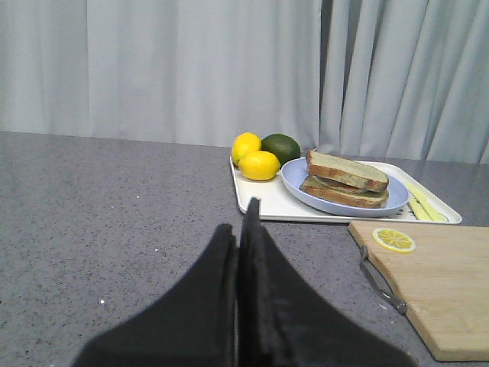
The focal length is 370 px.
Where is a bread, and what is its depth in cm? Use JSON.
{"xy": [354, 173], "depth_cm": 62.5}
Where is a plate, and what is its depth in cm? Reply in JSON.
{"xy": [294, 170], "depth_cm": 72.7}
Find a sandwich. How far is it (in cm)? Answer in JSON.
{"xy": [338, 180], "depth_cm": 62.4}
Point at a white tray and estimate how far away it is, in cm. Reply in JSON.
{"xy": [279, 206], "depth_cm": 62.6}
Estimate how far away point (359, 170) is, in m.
0.66
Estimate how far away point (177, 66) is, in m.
0.82
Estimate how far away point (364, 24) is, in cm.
81.3
